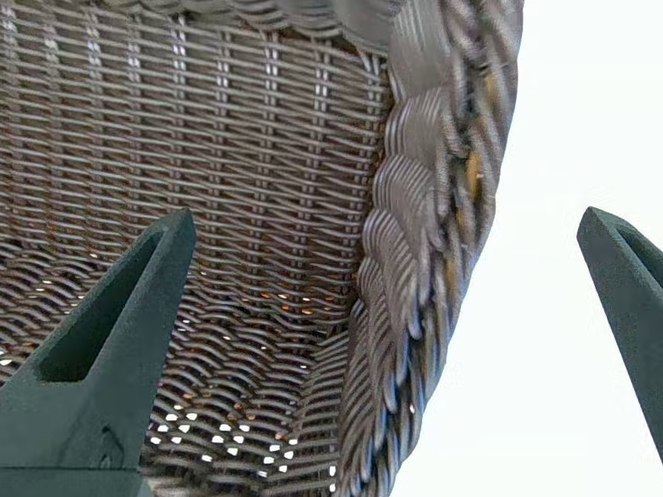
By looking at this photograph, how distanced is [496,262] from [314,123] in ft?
0.435

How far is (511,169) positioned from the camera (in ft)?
0.922

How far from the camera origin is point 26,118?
12.46 inches

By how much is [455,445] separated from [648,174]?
197 millimetres

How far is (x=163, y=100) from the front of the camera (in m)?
0.301

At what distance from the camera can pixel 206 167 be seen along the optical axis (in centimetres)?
30.5

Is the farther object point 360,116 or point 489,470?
point 489,470

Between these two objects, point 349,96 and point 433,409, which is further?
point 433,409

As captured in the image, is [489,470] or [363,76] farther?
[489,470]

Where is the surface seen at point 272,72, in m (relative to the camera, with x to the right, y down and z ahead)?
(-0.033, -0.100, 0.287)

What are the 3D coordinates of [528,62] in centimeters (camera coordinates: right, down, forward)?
(10.6, -10.0, 26.9)

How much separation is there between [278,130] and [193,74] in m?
0.060

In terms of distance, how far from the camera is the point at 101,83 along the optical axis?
11.97 inches

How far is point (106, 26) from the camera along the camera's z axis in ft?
0.969

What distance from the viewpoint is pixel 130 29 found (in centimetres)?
29.3

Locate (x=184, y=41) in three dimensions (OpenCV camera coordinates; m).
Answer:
(-0.085, -0.119, 0.291)

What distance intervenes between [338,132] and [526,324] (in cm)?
15.8

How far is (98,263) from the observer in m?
0.327

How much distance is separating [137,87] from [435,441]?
0.939ft

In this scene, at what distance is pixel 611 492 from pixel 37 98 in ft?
1.417

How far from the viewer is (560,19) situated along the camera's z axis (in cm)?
26.2
